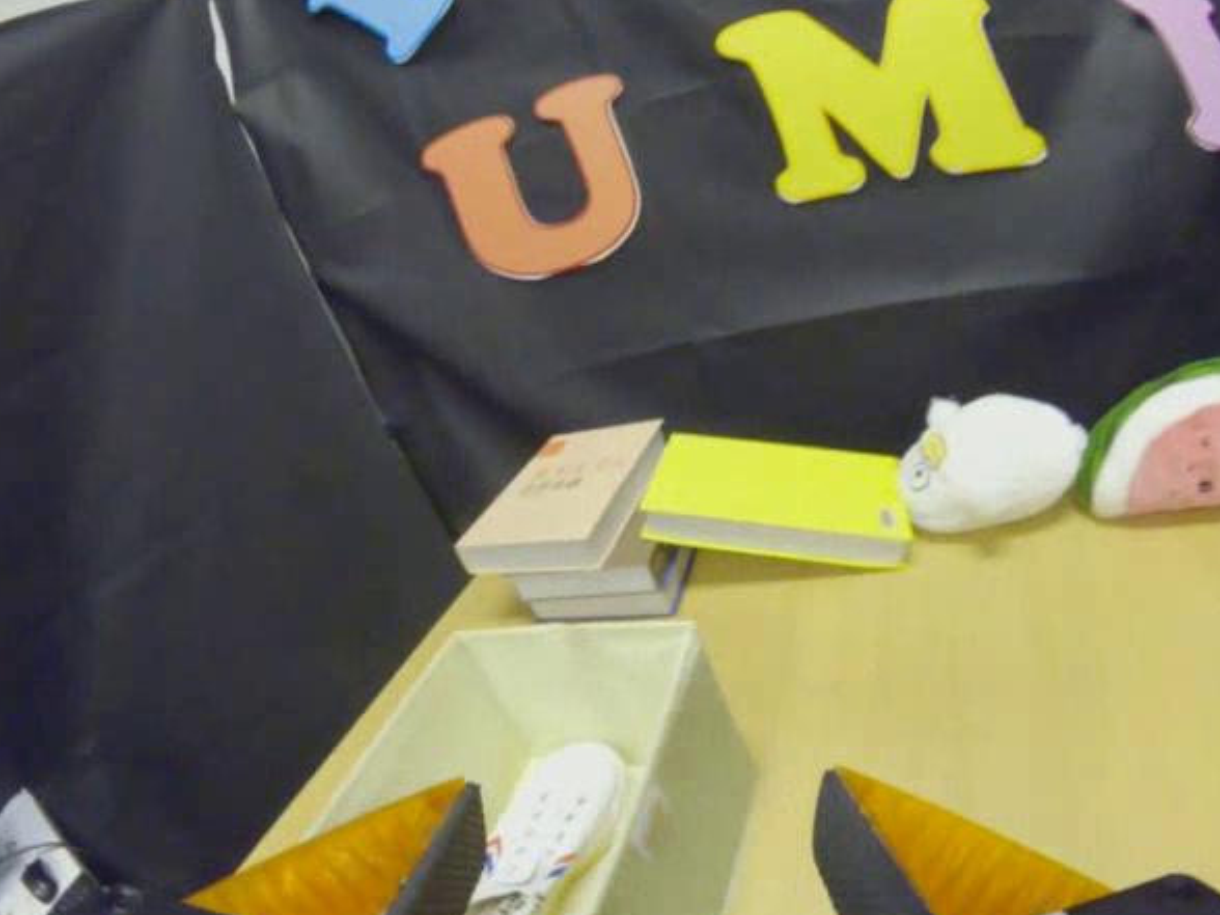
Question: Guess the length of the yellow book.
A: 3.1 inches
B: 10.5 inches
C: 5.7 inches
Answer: B

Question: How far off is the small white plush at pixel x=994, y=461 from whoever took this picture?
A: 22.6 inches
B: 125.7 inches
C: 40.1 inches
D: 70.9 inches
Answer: A

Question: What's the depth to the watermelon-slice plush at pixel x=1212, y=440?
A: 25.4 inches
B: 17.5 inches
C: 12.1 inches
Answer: B

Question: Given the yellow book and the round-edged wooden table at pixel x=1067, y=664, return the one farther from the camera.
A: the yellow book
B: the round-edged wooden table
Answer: A

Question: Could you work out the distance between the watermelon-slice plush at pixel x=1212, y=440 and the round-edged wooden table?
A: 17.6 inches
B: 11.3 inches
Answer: B

